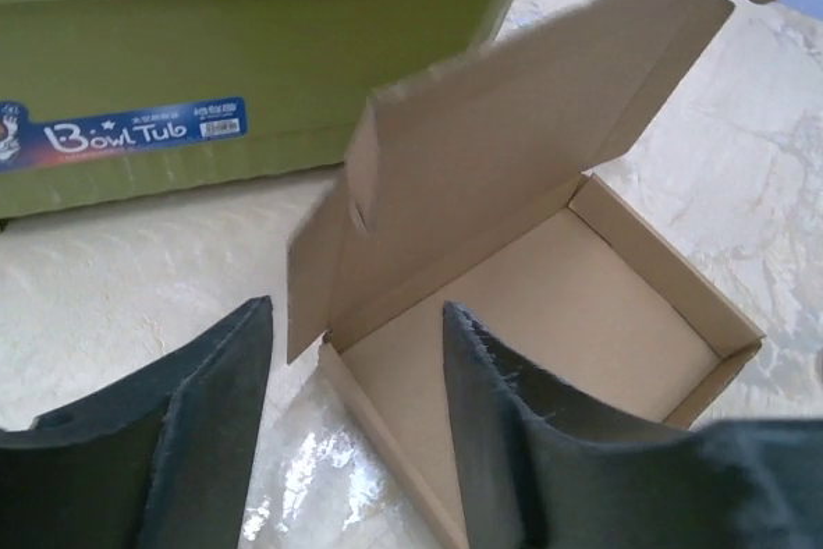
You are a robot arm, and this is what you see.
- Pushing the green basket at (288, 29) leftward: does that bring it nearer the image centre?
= no
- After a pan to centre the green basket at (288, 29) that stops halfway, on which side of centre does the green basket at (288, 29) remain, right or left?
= left
